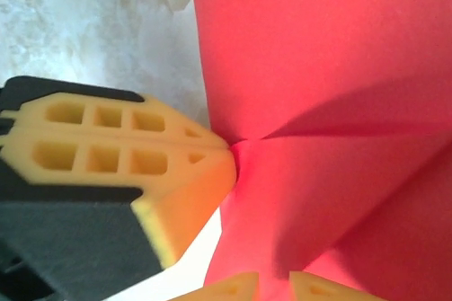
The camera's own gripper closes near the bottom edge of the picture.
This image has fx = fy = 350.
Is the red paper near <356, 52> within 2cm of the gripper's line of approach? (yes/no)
No.
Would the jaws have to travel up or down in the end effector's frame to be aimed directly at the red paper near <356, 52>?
Up.
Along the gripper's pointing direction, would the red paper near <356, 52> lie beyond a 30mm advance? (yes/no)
No.
